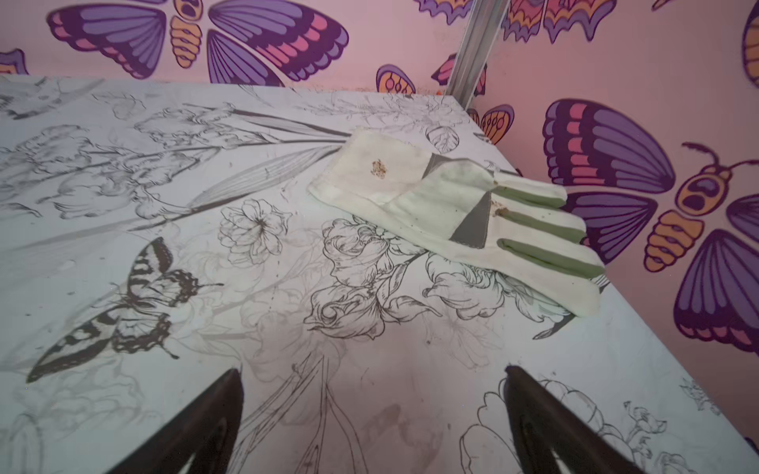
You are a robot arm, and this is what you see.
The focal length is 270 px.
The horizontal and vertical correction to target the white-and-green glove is 0.06 meters to the right and 0.00 meters up.
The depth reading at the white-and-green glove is 0.22 meters.
